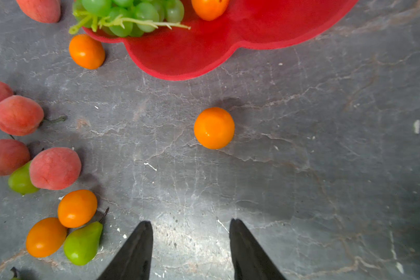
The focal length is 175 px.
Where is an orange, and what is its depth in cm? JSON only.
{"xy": [214, 128], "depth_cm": 13.2}
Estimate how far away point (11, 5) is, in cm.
25.9
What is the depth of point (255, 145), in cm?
14.8
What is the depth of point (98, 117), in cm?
19.7
